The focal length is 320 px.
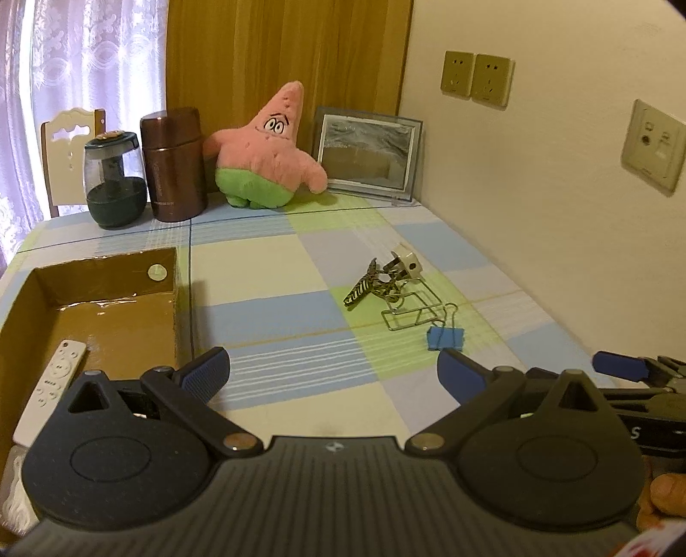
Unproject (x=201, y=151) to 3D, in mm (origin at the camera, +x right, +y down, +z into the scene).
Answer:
(-234, -210, 502)

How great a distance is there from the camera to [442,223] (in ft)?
1.943

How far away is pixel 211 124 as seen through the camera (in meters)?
0.536

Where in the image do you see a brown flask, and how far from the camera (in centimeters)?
[174,163], 46.7 centimeters

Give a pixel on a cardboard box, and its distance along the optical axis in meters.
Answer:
[103,300], 0.332 meters

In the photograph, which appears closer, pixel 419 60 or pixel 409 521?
pixel 409 521

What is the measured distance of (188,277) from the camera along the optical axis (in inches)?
15.58

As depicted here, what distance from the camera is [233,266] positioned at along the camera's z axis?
425mm

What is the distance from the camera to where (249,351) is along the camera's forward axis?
0.311m

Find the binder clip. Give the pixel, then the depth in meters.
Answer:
(446, 339), 0.332 meters

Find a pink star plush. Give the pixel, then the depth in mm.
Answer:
(266, 154), 497 mm

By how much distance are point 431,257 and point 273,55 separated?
0.472 metres

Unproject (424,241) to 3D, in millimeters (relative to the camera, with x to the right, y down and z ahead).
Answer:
(152, -50, 525)

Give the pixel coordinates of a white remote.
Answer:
[49, 388]

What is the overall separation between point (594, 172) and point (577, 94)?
0.352 ft

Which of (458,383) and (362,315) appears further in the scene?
(362,315)

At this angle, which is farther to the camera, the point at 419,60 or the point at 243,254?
the point at 419,60

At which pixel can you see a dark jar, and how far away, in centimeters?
(115, 180), 45.2 centimeters

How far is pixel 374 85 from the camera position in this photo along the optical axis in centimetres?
61.2

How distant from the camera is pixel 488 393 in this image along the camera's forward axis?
0.077 m

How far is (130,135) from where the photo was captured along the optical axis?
0.437 meters

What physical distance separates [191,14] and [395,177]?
1.707 ft

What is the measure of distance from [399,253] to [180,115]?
41.0cm
